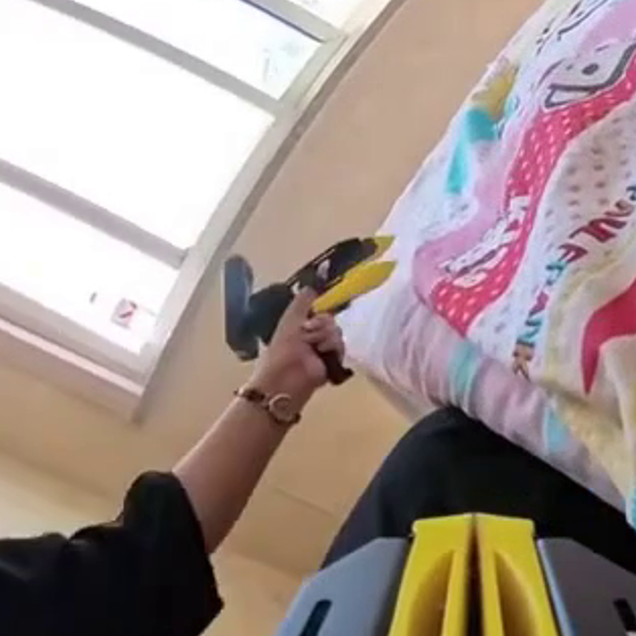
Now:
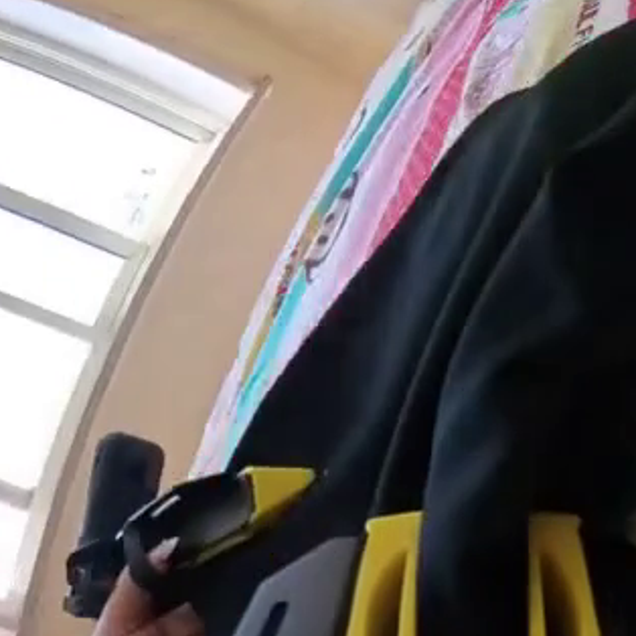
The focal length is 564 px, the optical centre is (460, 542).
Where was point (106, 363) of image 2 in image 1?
[287, 137]
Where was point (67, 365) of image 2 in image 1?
[246, 133]
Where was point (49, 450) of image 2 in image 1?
[212, 213]
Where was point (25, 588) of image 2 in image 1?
[163, 342]
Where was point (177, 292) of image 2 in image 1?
[375, 79]
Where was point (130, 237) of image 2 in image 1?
[329, 23]
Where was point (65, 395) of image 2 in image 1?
[239, 163]
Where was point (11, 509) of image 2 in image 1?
[162, 265]
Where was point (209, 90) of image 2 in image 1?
out of view
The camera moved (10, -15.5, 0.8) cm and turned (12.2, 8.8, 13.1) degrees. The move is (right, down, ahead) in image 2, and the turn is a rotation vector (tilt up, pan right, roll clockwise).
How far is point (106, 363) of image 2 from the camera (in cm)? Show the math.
Match in image 1: (287, 137)
Lens distortion: too large to triangulate
Depth by eye ≈ 119.6 cm
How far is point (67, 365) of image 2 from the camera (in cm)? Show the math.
Match in image 1: (246, 133)
Lens distortion: too large to triangulate
Depth by eye ≈ 126.7 cm
